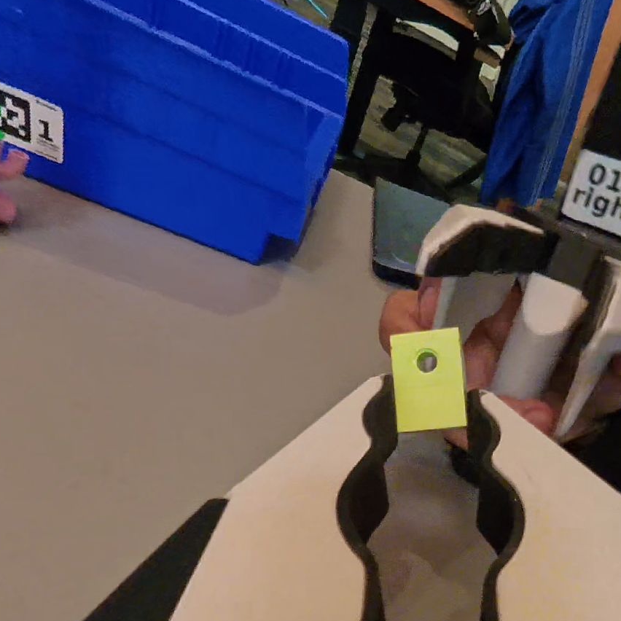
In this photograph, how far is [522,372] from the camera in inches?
8.71

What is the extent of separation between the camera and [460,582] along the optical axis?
0.226 m

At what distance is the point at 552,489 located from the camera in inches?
3.43

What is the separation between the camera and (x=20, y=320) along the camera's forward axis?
29.3 cm

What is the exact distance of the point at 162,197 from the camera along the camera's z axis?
15.09 inches

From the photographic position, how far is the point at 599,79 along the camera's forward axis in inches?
95.02

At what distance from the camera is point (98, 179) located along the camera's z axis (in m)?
0.387

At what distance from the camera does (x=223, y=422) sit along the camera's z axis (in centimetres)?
27.2

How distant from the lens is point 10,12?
1.136ft
